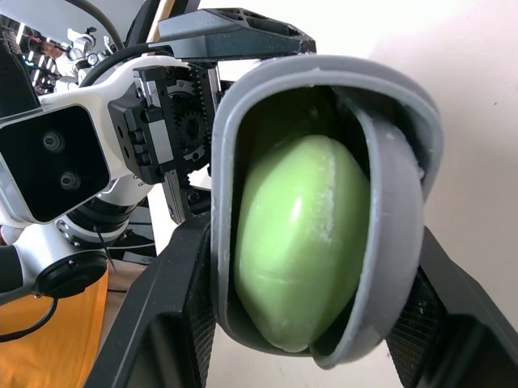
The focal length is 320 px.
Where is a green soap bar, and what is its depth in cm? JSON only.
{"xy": [303, 226], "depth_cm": 5.5}
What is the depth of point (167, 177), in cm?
14.5
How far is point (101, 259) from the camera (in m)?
0.31
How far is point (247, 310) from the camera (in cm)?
6.6
